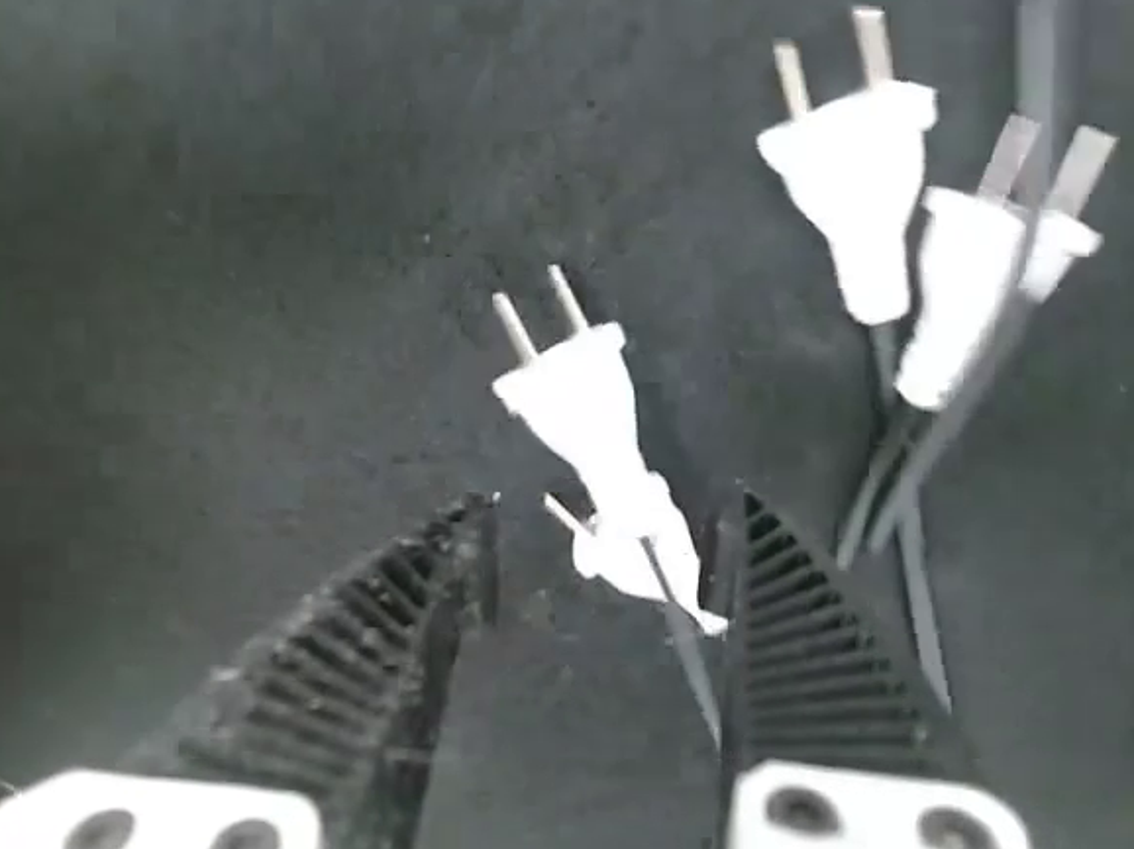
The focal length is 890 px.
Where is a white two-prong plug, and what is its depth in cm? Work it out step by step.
Location: (850, 157)
Endpoints: (797, 203), (927, 130)
Size in the image = sqrt((927 - 797)**2 + (203 - 130)**2) = 149 px
Actual size ~ 2.4 cm
Depth = focal length * actual size / size in the image = 890 * 2.4 / 149 = 14.3 cm
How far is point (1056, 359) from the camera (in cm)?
17.2
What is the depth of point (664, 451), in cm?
18.3
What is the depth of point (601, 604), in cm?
20.0
